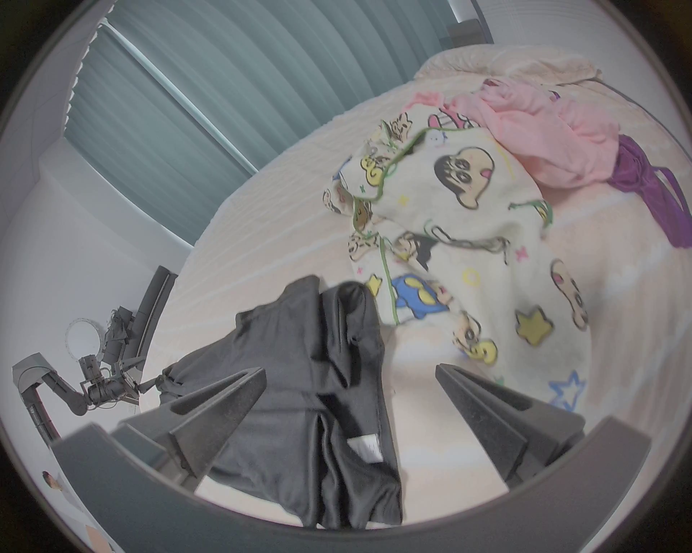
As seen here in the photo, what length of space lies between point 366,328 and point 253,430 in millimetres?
174

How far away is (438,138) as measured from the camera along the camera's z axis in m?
0.119

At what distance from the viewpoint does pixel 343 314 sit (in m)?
0.155

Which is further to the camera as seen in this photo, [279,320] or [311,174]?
[311,174]

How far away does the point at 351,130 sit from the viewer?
0.489 meters

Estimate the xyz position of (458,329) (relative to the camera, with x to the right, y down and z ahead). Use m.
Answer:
(0.073, 0.034, 0.107)

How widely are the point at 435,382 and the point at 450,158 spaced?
0.155m

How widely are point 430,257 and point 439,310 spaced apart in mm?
36

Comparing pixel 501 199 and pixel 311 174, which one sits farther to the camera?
pixel 311 174

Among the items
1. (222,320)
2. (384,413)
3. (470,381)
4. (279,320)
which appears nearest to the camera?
(470,381)

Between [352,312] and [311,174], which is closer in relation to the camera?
[352,312]

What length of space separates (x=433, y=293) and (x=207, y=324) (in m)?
0.436

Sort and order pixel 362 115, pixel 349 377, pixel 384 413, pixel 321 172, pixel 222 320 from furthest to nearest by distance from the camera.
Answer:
pixel 362 115 → pixel 321 172 → pixel 222 320 → pixel 349 377 → pixel 384 413

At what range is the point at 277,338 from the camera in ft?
0.663

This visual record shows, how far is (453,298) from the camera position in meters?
0.120

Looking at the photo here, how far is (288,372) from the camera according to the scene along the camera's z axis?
0.566 feet

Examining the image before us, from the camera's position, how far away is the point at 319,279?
21.4 cm

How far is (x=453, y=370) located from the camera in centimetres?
7.7

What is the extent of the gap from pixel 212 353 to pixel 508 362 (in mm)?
374

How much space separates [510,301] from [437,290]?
0.052 m

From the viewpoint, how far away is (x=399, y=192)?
124 millimetres

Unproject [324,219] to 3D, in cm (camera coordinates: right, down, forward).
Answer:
(-3.2, -8.8, 28.0)

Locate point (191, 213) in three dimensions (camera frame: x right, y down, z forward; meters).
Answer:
(-1.721, -0.704, 1.645)
